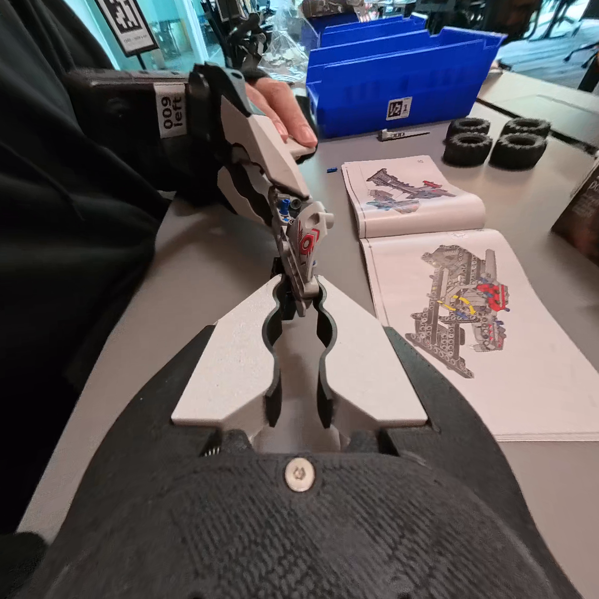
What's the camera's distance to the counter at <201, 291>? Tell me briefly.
Maybe 25.2 centimeters.
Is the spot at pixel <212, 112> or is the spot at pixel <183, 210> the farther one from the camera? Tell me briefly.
The spot at pixel <183, 210>, I'd say.
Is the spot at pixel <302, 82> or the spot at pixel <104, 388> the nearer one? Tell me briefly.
The spot at pixel <104, 388> is closer to the camera.
